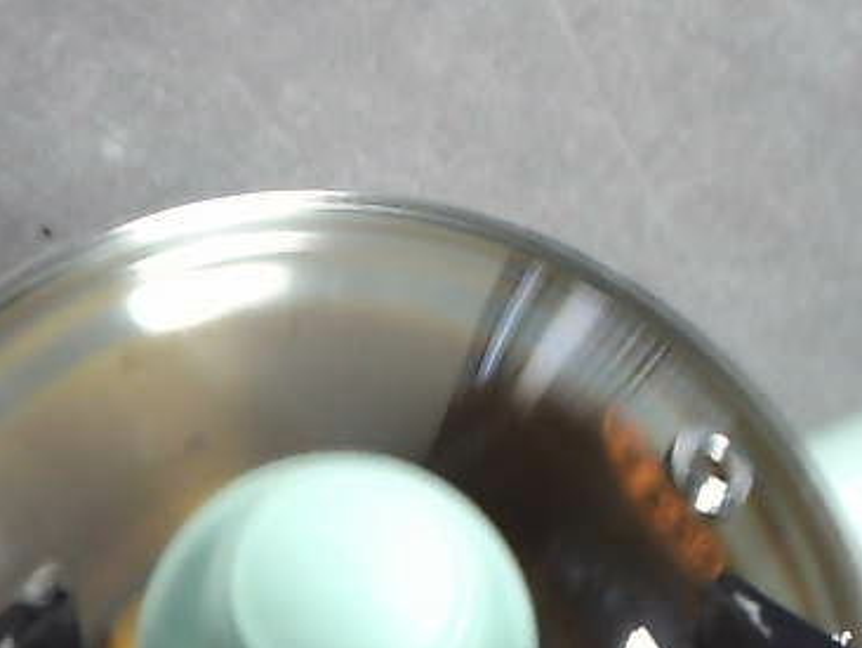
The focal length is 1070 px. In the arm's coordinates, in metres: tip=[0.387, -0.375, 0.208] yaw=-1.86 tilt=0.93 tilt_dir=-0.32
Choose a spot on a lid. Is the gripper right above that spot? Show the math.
Lid: at (196, 345)
Going straight down, the gripper lands at: (398, 613)
Offset right in the picture ≈ -0.030 m
Offset up in the picture ≈ 0.053 m
Picture right, in the arm's axes = (cos(yaw), sin(yaw)) = (cos(-1.86), sin(-1.86)) = (-0.285, -0.958)
Picture up, in the arm's axes = (-sin(yaw), cos(yaw)) = (0.958, -0.285)
Move = offset right * picture right + offset up * picture up = -0.030 * (-0.285, -0.958) + 0.053 * (0.958, -0.285) = (0.059, 0.014) m
Goal = tip + move = (0.387, -0.375) + (0.059, 0.014) = (0.446, -0.361) m
Distance to move = sqrt(0.059^2 + 0.014^2) = 0.061 m
Lined up (within 0.02 m)? 0.061 >= 0.02, so no
